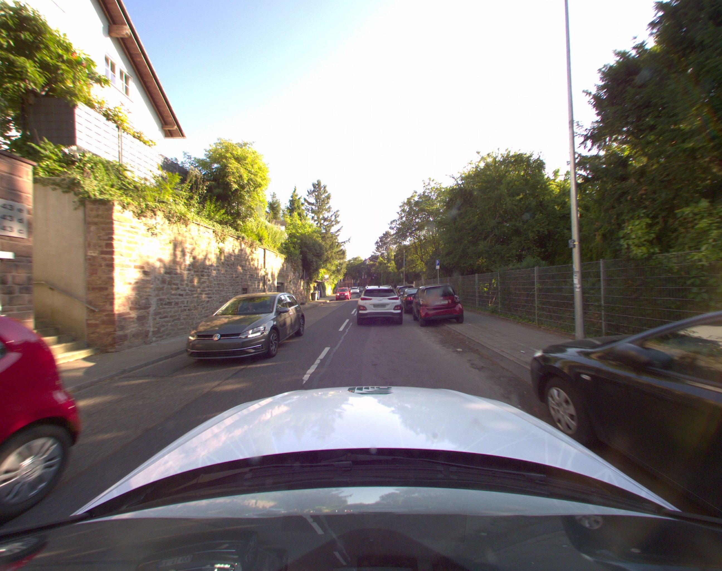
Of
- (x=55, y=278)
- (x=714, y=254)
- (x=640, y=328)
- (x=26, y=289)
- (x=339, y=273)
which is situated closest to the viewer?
(x=640, y=328)

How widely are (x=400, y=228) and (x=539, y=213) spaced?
52.0ft

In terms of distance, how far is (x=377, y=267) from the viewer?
7718 cm

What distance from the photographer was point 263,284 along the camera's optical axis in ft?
51.3

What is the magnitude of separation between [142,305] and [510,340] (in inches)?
384

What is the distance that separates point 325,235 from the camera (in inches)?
2126

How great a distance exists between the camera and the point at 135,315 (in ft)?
23.5

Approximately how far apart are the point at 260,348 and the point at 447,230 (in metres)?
14.5

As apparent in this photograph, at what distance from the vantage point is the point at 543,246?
15.8 meters

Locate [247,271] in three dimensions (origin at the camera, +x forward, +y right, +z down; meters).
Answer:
(13.51, -5.93, -0.59)

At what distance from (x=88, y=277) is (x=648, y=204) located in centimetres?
1250

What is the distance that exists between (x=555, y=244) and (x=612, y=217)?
8.86 meters

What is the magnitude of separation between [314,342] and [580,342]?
5.99 m

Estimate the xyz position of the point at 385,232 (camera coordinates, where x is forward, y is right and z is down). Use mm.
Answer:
(78022, 5710, -14645)

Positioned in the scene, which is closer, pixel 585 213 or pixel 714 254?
pixel 714 254

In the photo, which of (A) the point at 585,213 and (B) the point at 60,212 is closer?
(B) the point at 60,212

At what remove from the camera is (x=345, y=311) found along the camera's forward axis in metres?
16.7

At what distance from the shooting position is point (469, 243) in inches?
613

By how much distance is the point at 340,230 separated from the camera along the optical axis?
5403 centimetres

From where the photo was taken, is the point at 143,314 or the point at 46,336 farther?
the point at 143,314

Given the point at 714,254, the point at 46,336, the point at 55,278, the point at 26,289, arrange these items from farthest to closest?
the point at 55,278 → the point at 26,289 → the point at 714,254 → the point at 46,336

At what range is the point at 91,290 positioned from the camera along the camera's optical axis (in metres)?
6.58

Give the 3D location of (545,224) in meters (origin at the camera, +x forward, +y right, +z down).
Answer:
(13.73, 9.11, -2.96)
